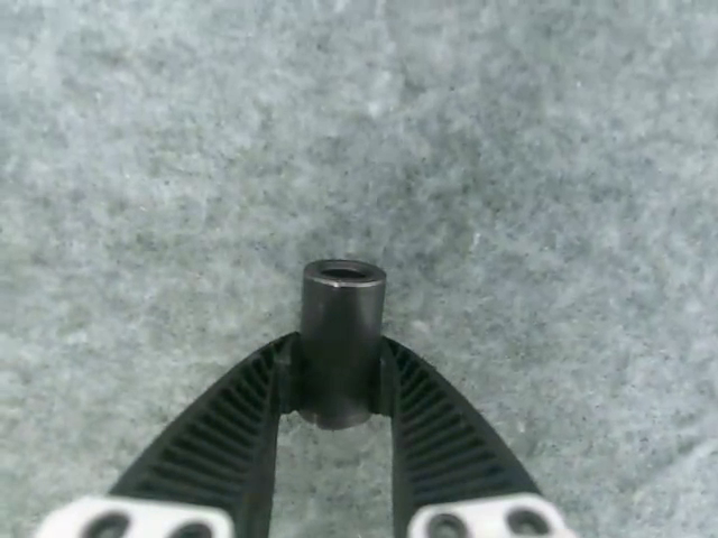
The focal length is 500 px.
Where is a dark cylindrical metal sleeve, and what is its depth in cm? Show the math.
Location: (342, 291)
Endpoints: (300, 341), (380, 348)
Span in the image = sqrt((380 - 300)^2 + (348 - 341)^2) = 80 px
Actual span ≈ 1.8 cm
Depth = focal length * actual span / span in the image = 500 * 1.8 / 80 = 11.2 cm
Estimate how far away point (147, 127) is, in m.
0.12
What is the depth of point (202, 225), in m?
0.13
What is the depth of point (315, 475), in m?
0.14
